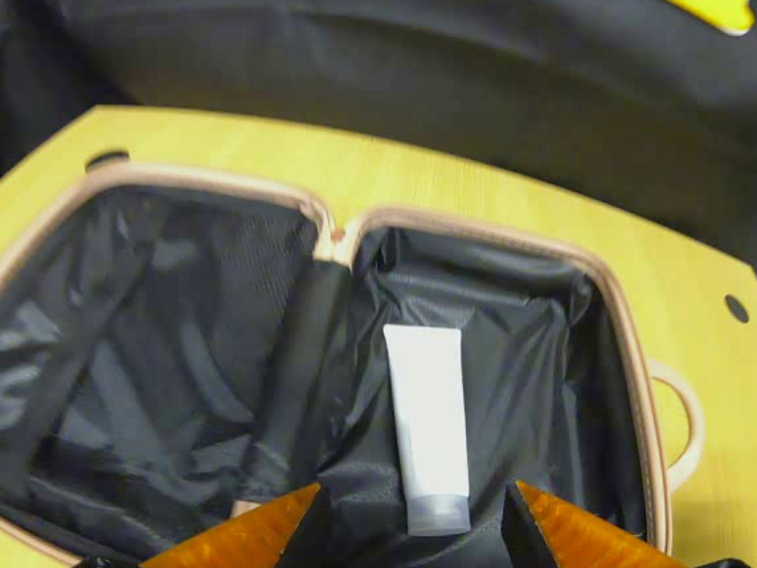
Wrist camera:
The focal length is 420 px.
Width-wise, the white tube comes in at 44 mm.
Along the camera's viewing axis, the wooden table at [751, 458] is 345 mm out.
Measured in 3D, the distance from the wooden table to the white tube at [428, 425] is 380 mm.
